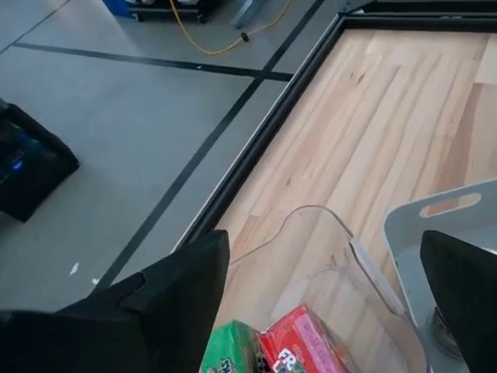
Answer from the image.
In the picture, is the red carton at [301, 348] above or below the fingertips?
below
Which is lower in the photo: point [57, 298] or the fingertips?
point [57, 298]
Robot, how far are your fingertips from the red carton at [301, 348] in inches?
~5 in
